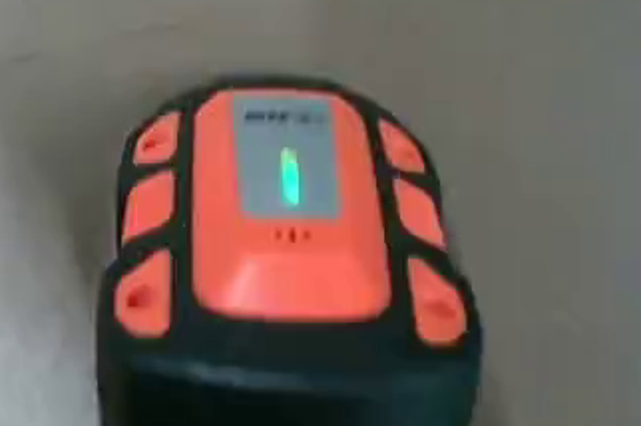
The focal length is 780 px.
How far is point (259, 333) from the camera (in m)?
0.124
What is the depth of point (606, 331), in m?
0.217
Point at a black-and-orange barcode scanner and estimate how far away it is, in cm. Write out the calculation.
Pixel: (287, 325)
Edges: (102, 423), (466, 423)
Apparent size = 466 − 102 = 364 px
Actual size ≈ 6.0 cm
Distance from the camera = focal length × actual size / apparent size = 780 × 6.0 / 364 = 12.9 cm
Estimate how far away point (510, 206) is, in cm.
20.7
